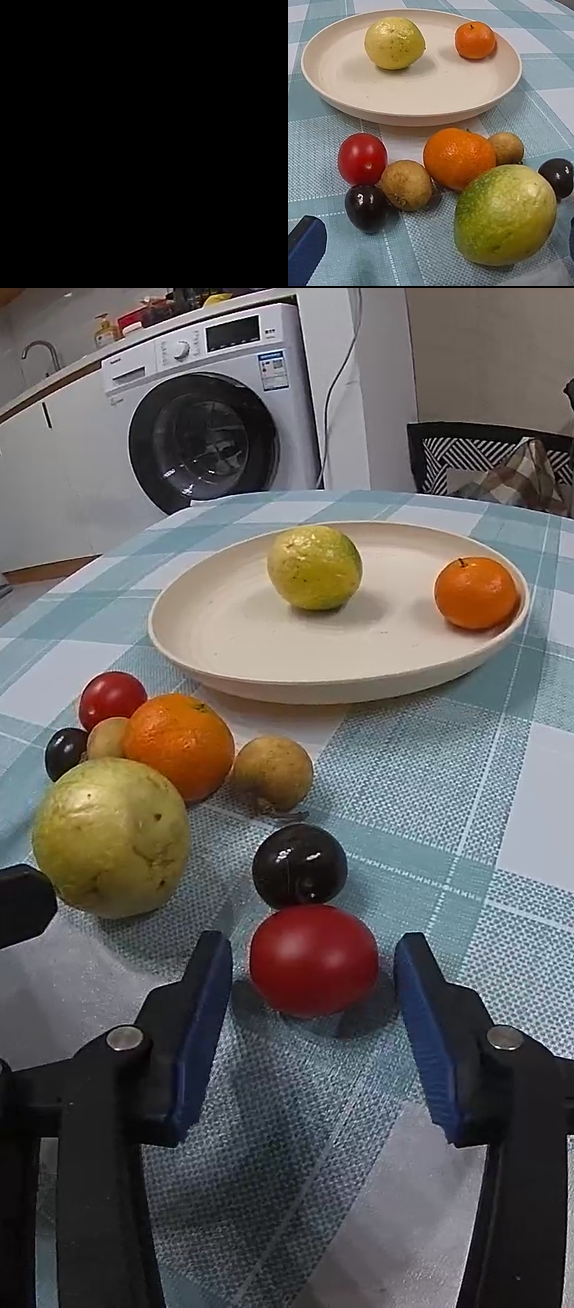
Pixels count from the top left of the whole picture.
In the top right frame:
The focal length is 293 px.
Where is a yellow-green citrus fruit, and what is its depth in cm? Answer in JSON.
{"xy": [395, 43], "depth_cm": 22.7}
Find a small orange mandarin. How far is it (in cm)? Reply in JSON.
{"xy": [475, 40], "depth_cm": 26.9}
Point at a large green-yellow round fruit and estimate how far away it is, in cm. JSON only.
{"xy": [505, 214], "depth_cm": 11.6}
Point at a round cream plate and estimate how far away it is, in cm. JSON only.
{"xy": [408, 103], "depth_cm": 22.8}
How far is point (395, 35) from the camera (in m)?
0.226
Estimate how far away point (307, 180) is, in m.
0.167
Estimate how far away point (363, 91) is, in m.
0.231
